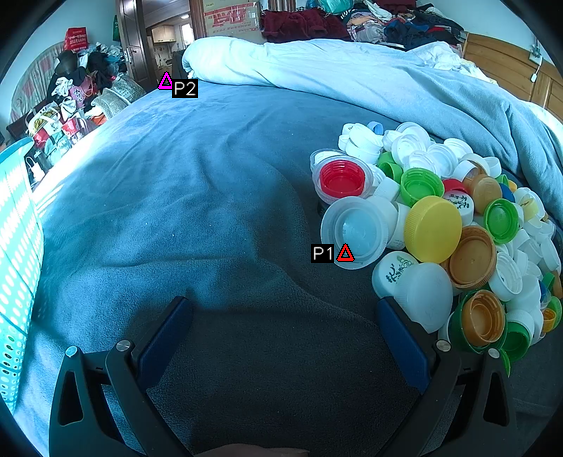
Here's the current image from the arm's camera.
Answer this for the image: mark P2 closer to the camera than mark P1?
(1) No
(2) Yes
1
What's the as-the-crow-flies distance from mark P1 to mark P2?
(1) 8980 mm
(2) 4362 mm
2
